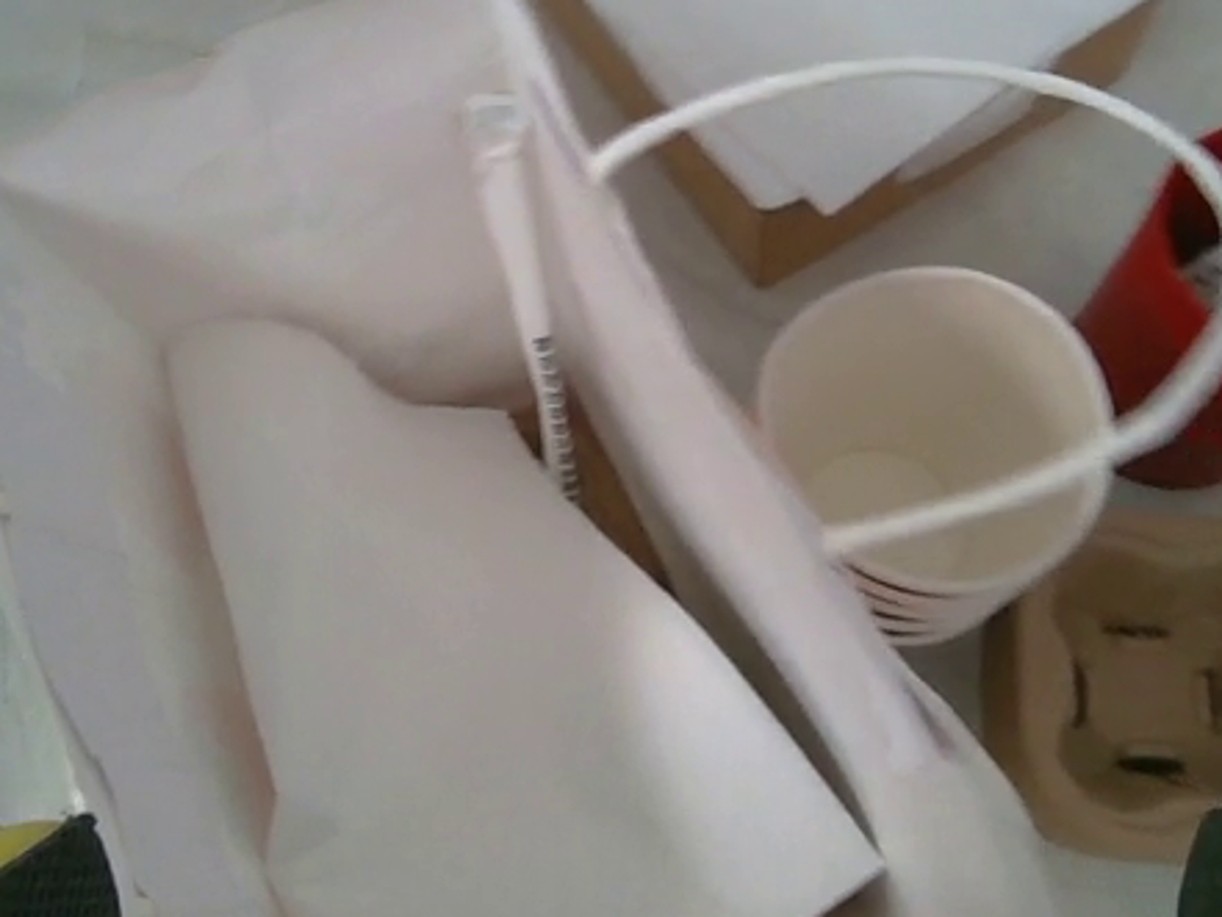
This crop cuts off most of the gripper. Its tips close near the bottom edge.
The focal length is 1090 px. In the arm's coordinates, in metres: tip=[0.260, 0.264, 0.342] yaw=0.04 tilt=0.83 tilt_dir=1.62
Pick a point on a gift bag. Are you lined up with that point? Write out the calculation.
Gift bag: pixel (768, 910)
Going straight down, the gripper lands at: (657, 883)
Error right in the picture ≈ 0.026 m
Error up in the picture ≈ -0.006 m
Picture right, in the arm's axes = (cos(yaw), sin(yaw)) = (cos(0.04), sin(0.04)) = (0.999, 0.040)
Picture up, in the arm's axes = (-sin(yaw), cos(yaw)) = (-0.040, 0.999)
Move = error right × picture right + error up × picture up = 0.026 × (0.999, 0.040) + (-0.006) × (-0.040, 0.999) = (0.026, -0.005) m
Target = tip + move = (0.260, 0.264) + (0.026, -0.005) = (0.286, 0.259) m
Distance to move = √(0.026² + (-0.005)²) = 0.026 m
Lined up (within 0.02 m)? 0.026 ≥ 0.02, so no
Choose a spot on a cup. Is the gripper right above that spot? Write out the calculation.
Cup: pixel (924, 383)
Going straight down, the gripper lands at: (657, 883)
Error right in the picture ≈ 0.082 m
Error up in the picture ≈ 0.139 m
Picture right, in the arm's axes = (cos(yaw), sin(yaw)) = (cos(0.04), sin(0.04)) = (0.999, 0.040)
Picture up, in the arm's axes = (-sin(yaw), cos(yaw)) = (-0.040, 0.999)
Move = error right × picture right + error up × picture up = 0.082 × (0.999, 0.040) + 0.139 × (-0.040, 0.999) = (0.076, 0.142) m
Target = tip + move = (0.260, 0.264) + (0.076, 0.142) = (0.336, 0.406) m
Distance to move = √(0.076² + 0.142²) = 0.161 m
Lined up (within 0.02 m)? 0.161 ≥ 0.02, so no
